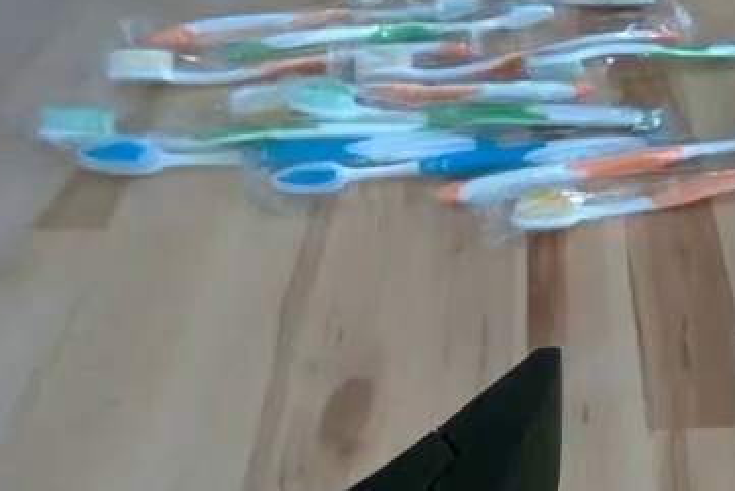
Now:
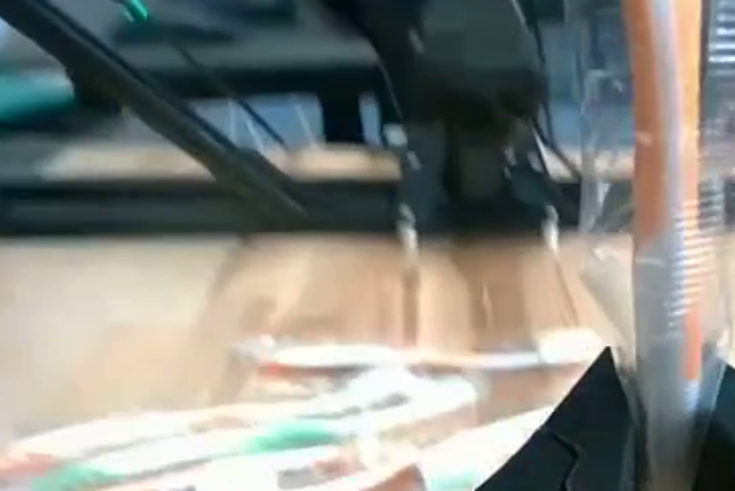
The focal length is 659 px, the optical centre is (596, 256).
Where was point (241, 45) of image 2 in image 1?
out of view
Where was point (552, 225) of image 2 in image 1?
out of view
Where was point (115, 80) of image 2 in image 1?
out of view
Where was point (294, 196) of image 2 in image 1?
out of view
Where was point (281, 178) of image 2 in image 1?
out of view
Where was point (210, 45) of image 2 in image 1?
out of view
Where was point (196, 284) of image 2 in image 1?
out of view
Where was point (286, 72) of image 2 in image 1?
out of view
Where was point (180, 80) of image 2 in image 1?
out of view
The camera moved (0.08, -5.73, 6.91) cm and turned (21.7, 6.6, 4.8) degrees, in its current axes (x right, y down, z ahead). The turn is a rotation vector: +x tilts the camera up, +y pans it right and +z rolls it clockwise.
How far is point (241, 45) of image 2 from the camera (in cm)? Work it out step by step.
Same point in image 1: out of view, so can't triangulate
Depth by eye ≈ 72.1 cm
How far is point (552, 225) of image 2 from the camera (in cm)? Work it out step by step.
Same point in image 1: out of view, so can't triangulate
Depth by eye ≈ 52.5 cm
